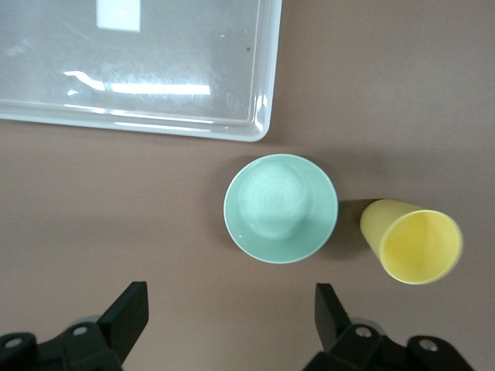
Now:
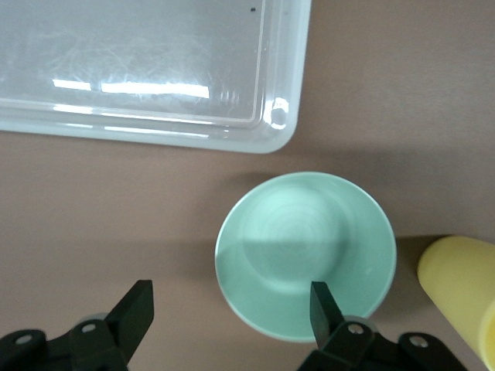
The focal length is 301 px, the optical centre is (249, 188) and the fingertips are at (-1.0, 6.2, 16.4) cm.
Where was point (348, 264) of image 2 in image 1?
[311, 217]
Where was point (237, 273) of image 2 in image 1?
[238, 223]
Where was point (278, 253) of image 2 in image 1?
[265, 211]
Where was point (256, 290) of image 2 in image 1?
[250, 234]
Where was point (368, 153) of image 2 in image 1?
[324, 143]
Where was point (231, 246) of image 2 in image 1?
[234, 205]
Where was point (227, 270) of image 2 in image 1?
[232, 221]
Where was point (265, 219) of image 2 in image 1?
[256, 187]
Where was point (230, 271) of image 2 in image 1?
[234, 221]
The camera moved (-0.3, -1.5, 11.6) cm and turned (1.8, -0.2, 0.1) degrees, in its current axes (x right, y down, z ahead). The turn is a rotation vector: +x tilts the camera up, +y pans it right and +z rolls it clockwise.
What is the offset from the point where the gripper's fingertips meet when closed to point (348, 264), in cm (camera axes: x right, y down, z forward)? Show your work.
Same point in image 1: (311, 217)
Lens distortion: small
Corrected for the turn = (311, 217) rotated by (-1.8, 0.2, -0.1) degrees = (312, 226)
Parallax in y = 226 - 264 = -38 px
Pixels from centre = 226 - 188 = 38 px
Depth = (focal length * move down - pixels from centre * move ahead) / parallax = (301 * (-1.5) - 38 * 11.6) / (-38) = (-451.5 - 440.8) / (-38) = -892.3 / (-38) = 23.5 cm
Right of the camera = (x - centre x) * depth / focal length = (348 - 249) * 23.5 / 301 = 7.7 cm
Down from the camera = (y - centre y) * depth / focal length = (264 - 188) * 23.5 / 301 = 5.9 cm
From the fingertips = (right, down, depth) - fingertips = (7.7, 5.9, 23.5) - (-1.0, 6.2, 16.4) = (8.7, -0.3, 7.1) cm
Is that point where the fingertips would close? no
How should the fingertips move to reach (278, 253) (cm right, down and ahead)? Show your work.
Same point in image 1: (265, 211)
Lens distortion: small, but there's too little parallax to triangulate reliably
Estimated depth: about 24.1 cm
Right of the camera = (x - centre x) * depth / focal length = (278 - 249) * 24.1 / 301 = 2.3 cm
Down from the camera = (y - centre y) * depth / focal length = (253 - 188) * 24.1 / 301 = 5.2 cm
From the fingertips = (right, down, depth) - fingertips = (2.3, 5.2, 24.1) - (-1.0, 6.2, 16.4) = (3.3, -1.0, 7.7) cm
Is that point where the fingertips would close? no
